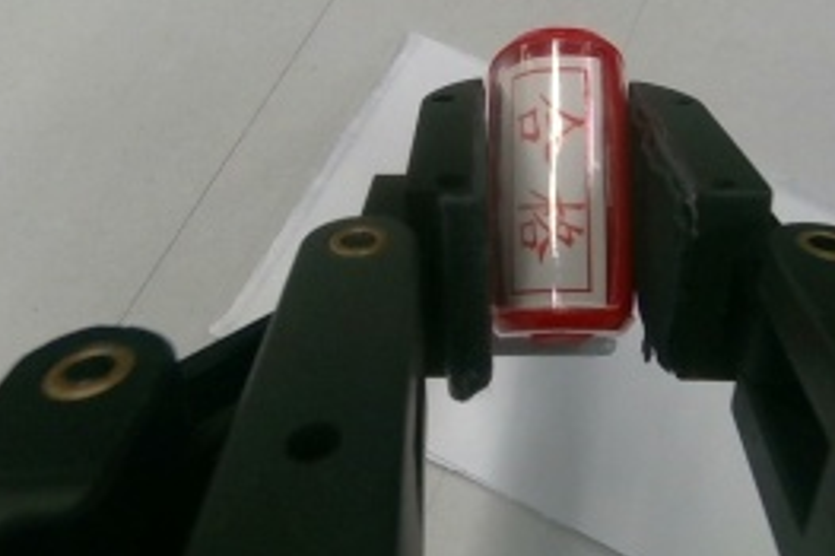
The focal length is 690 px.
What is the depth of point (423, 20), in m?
0.218
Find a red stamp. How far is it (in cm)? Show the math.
Location: (560, 195)
Endpoints: (555, 29), (562, 334)
Apparent size = √((562 - 555)² + (334 - 29)²) = 305 px
Actual size ≈ 4.7 cm
Distance = focal length · actual size / apparent size = 690 · 4.7 / 305 = 10.6 cm
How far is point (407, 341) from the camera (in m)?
0.065
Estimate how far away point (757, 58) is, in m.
0.222
